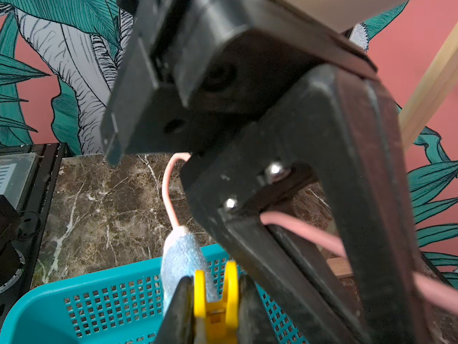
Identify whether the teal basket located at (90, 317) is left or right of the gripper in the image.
Left.
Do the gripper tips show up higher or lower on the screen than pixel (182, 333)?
Higher.
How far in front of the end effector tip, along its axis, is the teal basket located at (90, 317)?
128 millimeters.
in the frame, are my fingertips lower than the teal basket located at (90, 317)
No.
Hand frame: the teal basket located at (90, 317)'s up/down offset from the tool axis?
236 millimeters down.
